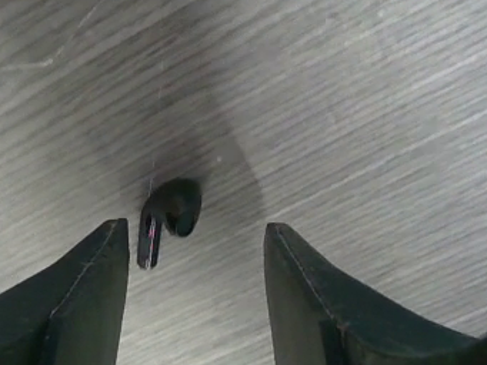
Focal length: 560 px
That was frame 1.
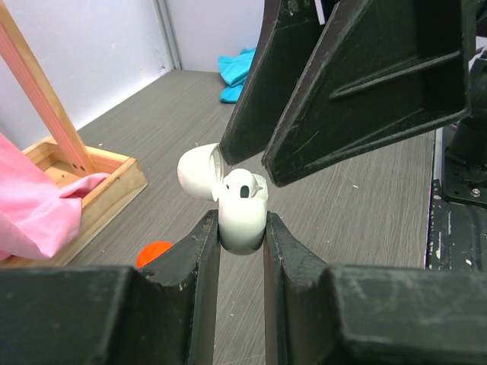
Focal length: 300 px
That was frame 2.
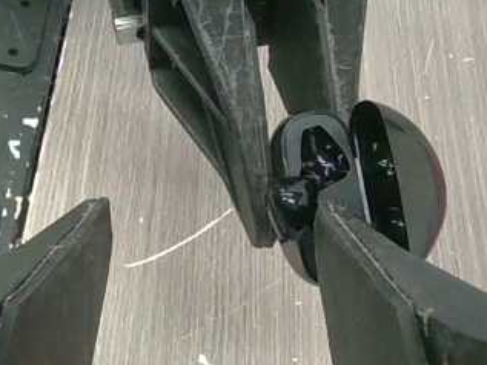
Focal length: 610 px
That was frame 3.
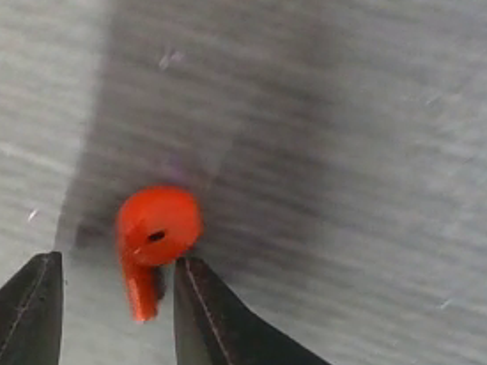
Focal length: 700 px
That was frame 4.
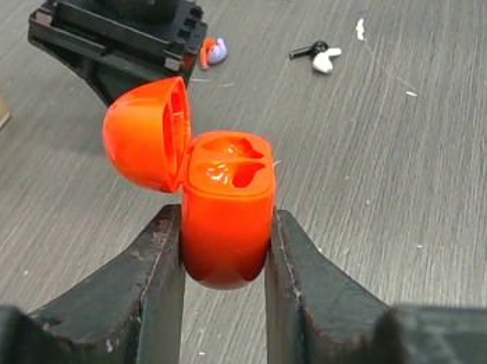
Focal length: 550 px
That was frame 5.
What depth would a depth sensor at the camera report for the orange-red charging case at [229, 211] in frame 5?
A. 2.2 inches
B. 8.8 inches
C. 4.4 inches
C
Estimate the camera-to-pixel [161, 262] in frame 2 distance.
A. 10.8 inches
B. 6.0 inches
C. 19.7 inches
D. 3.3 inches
D
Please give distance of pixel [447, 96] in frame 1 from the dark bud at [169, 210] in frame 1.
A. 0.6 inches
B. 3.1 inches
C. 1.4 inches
B
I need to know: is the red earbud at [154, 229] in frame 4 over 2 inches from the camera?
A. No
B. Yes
B
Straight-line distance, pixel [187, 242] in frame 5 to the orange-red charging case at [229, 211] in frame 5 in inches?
0.6 inches
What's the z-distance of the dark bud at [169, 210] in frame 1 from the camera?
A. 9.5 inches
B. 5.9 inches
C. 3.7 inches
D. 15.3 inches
B
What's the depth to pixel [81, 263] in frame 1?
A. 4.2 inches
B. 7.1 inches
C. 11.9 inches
A
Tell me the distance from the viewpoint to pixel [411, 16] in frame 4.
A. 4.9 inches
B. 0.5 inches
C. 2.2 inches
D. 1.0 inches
A
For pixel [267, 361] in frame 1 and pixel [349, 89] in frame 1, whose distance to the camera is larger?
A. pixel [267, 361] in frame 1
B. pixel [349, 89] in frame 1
A
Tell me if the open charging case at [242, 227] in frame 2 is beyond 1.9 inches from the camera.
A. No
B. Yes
B
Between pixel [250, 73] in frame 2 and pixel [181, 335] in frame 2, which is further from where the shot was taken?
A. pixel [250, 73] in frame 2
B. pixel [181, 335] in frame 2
A
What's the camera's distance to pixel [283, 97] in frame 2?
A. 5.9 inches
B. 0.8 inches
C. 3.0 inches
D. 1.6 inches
A
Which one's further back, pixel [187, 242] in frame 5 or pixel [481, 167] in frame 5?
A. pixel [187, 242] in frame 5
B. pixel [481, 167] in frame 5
B
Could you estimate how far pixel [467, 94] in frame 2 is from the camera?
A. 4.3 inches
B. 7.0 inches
A
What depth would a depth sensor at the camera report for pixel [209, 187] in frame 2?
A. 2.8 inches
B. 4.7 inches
B
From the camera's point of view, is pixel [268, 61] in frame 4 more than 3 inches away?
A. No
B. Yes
B
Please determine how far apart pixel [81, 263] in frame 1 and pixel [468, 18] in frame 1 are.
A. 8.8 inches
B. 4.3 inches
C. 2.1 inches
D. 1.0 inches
B
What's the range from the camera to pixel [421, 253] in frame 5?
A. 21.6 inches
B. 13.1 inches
B
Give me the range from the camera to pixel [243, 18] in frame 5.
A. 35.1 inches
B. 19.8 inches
B
